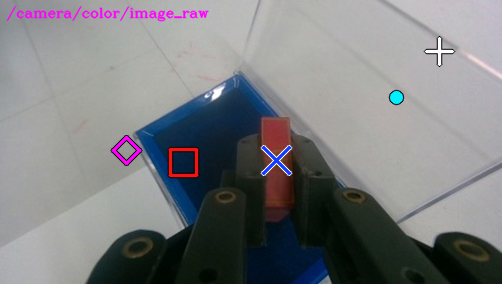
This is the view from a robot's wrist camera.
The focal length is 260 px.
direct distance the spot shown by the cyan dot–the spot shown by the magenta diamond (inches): 8
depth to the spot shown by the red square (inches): 6
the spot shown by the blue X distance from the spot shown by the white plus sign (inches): 8
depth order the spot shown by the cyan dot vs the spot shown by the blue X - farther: spot shown by the cyan dot
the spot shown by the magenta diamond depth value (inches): 7
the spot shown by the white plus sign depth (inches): 8
